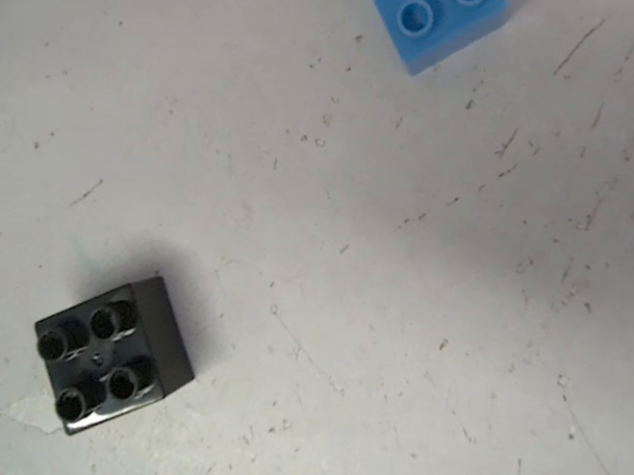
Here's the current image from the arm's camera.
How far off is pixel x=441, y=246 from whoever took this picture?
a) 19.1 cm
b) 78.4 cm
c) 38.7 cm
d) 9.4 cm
a) 19.1 cm
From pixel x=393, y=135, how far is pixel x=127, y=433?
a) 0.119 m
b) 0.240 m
a) 0.119 m
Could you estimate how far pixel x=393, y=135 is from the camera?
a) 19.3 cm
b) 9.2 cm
a) 19.3 cm
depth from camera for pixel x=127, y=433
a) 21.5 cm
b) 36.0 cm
a) 21.5 cm
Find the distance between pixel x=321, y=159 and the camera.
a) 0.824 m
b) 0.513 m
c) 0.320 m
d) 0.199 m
d) 0.199 m
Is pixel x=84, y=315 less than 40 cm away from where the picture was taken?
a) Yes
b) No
a) Yes
